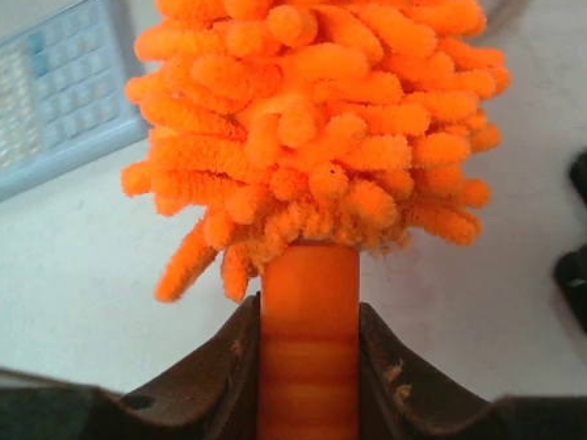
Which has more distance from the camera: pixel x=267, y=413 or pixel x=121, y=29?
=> Pixel x=121, y=29, I'd say.
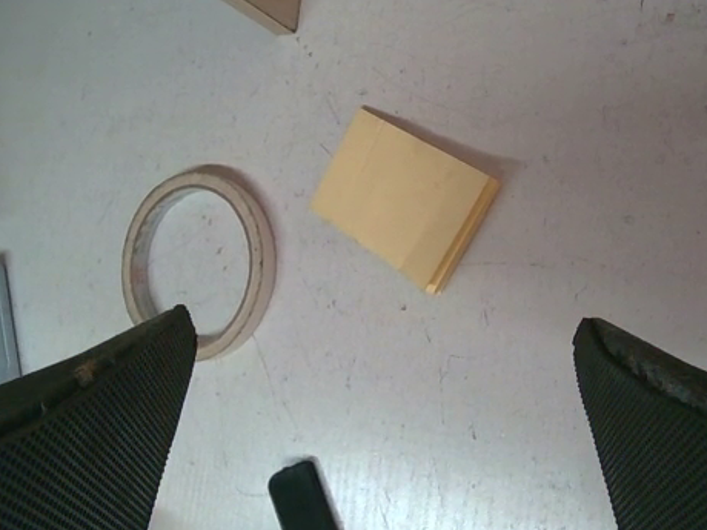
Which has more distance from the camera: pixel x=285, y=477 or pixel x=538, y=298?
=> Pixel x=285, y=477, I'd say.
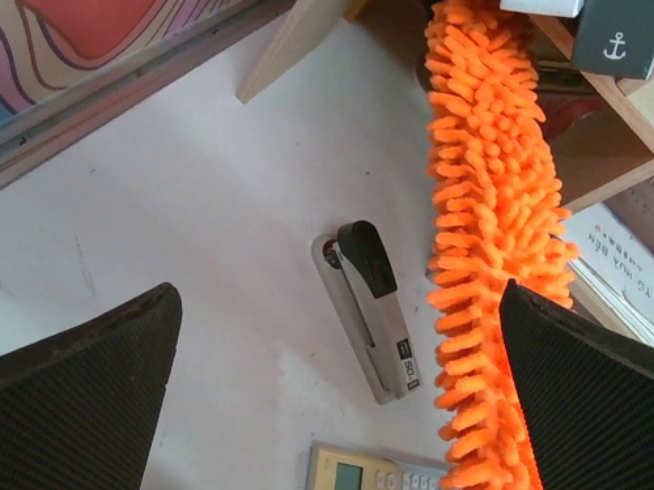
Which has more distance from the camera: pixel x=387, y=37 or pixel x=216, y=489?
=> Pixel x=387, y=37, I'd say.
